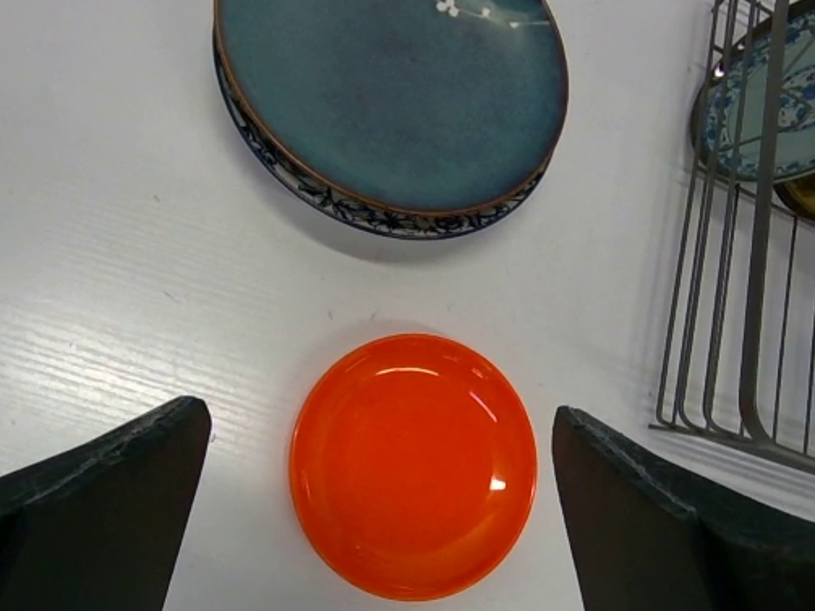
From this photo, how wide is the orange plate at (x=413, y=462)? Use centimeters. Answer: Around 14.7 centimeters.
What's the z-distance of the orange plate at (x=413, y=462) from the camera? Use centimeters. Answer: Around 37.0 centimeters.
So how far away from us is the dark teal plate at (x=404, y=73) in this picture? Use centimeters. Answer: Around 37.8 centimeters.
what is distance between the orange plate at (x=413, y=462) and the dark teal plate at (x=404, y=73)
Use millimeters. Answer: Around 230 millimeters.
